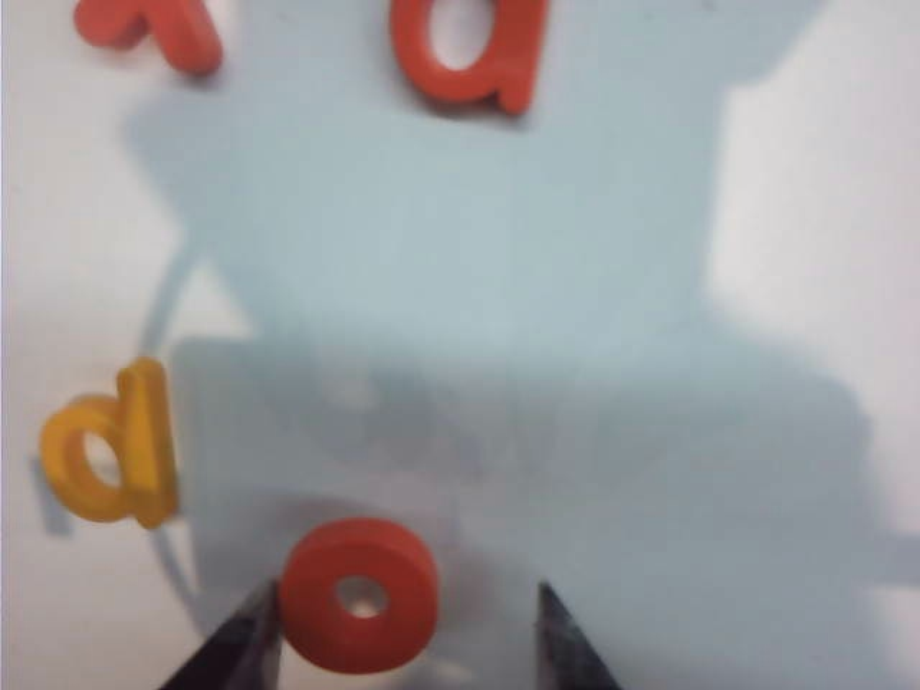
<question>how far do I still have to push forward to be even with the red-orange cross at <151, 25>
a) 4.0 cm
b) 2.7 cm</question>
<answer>a) 4.0 cm</answer>
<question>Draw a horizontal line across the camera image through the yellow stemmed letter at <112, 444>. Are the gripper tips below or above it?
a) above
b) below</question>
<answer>b) below</answer>
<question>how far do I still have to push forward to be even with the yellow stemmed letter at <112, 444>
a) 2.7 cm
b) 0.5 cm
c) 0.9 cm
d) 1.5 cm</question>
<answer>a) 2.7 cm</answer>
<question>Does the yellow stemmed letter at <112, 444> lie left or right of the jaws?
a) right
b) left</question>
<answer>b) left</answer>
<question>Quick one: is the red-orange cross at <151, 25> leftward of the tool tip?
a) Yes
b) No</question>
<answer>a) Yes</answer>
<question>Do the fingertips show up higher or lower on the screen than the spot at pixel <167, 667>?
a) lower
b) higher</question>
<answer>b) higher</answer>
